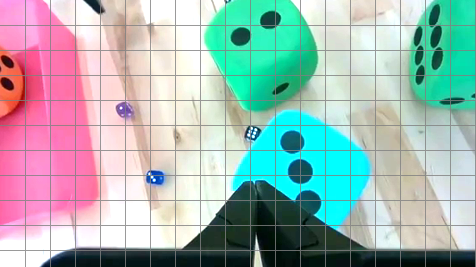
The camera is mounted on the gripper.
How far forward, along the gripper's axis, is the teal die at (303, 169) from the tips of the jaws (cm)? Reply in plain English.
Measured along the approach axis, the fingertips are short of the teal die at (303, 169) by 7.3 centimeters.

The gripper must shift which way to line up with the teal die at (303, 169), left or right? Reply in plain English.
The lateral correction needed for the teal die at (303, 169) is to the right.

